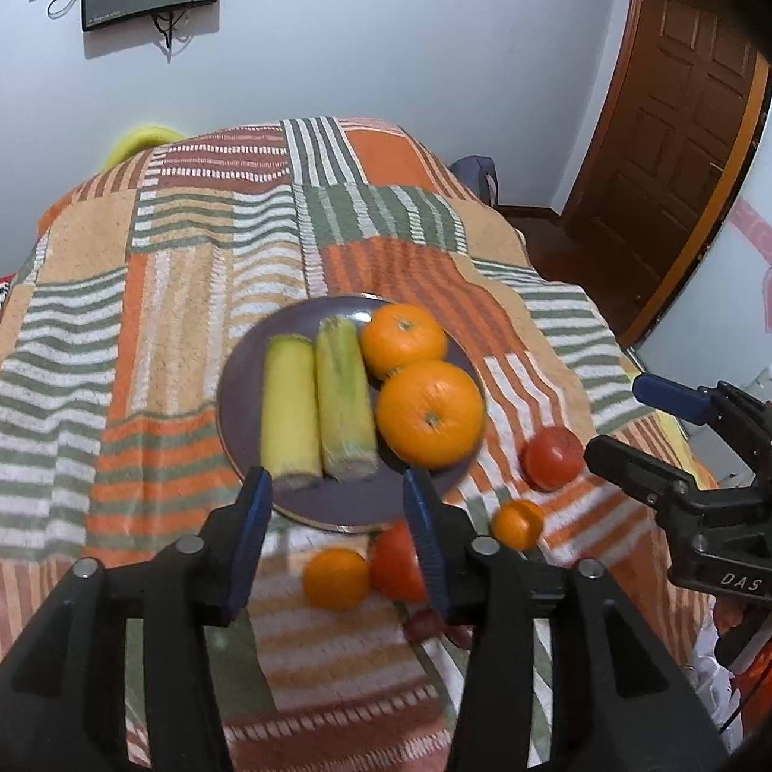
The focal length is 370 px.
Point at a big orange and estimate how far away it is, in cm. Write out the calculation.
Position in the image: (429, 408)
Endpoints: (404, 367), (457, 460)
Size in pixels = √((457 - 404)² + (460 - 367)²) = 107 px
True size ≈ 6.5 cm
Distance from the camera = focal length · true size / size in pixels = 370 · 6.5 / 107 = 22.5 cm
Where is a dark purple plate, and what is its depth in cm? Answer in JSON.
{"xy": [363, 505], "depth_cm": 21.8}
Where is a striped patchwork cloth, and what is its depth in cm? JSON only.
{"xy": [76, 440], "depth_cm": 21.9}
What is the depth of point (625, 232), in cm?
136.0
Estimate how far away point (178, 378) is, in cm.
27.4
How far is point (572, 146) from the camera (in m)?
1.42
